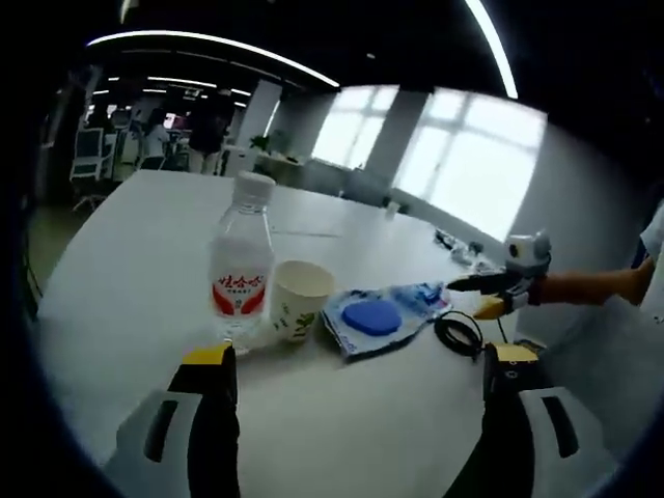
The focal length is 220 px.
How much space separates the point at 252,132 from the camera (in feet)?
14.308

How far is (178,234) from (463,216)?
8.516ft

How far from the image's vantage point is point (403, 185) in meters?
2.869

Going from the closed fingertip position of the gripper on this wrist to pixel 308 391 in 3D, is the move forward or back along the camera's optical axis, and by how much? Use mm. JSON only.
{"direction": "forward", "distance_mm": 65}

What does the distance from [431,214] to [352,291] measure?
247.8 cm

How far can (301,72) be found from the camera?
358.0 centimetres

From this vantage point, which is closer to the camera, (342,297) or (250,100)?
(342,297)

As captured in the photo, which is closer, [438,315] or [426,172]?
[438,315]

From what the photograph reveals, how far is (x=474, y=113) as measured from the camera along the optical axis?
205.3 centimetres

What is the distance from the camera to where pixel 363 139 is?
3325 mm

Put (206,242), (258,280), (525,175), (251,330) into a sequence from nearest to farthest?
1. (258,280)
2. (251,330)
3. (206,242)
4. (525,175)

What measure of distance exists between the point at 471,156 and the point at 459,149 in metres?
0.189

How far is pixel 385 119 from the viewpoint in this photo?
9.856 feet

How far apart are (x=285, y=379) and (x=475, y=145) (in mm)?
2855

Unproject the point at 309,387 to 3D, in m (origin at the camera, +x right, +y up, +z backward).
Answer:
(-0.046, -0.137, -0.194)

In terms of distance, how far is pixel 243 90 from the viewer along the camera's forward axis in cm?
378.3

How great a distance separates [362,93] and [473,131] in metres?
2.329

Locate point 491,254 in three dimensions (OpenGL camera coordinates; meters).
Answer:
(1.516, -0.002, -2.087)

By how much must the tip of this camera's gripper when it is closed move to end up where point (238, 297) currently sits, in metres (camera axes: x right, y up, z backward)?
(-0.090, 0.016, -0.032)

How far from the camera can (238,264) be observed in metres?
0.146

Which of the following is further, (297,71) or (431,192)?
(297,71)

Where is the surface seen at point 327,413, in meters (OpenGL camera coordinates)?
(-0.026, -0.155, -0.173)

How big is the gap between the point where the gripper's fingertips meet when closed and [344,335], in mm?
164

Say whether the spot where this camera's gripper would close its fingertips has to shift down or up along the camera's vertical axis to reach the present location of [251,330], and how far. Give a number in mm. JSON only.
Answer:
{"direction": "down", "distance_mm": 23}

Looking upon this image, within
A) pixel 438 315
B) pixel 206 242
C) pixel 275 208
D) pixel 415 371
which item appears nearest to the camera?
pixel 415 371

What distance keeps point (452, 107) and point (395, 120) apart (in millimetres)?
936

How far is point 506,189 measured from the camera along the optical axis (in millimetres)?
1914
